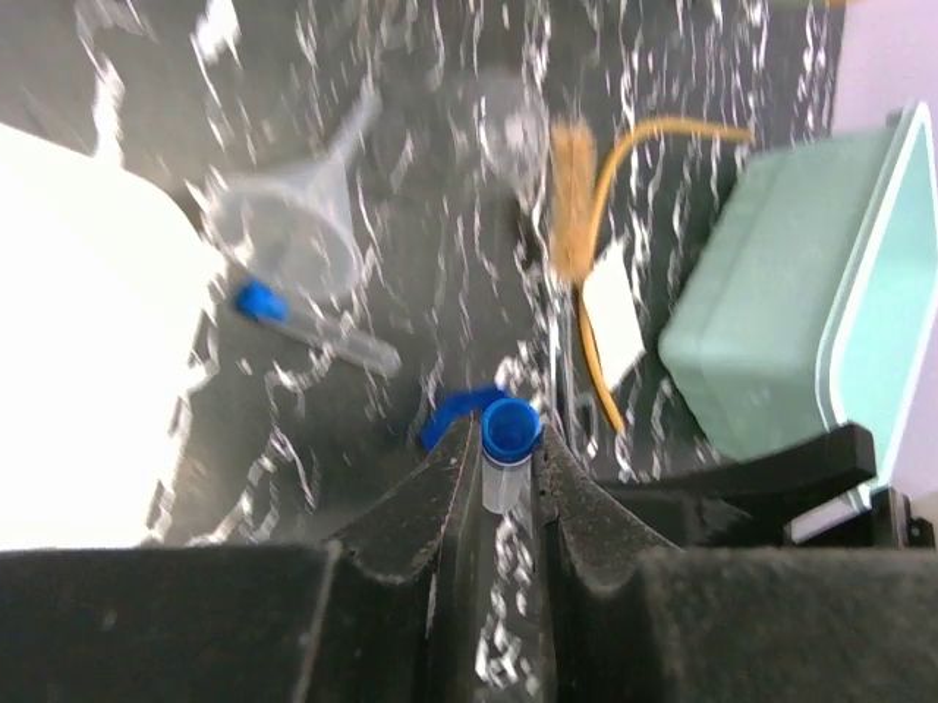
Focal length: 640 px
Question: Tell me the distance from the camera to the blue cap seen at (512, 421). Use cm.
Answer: 13.8cm

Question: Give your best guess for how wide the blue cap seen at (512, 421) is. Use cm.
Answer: 1.3cm

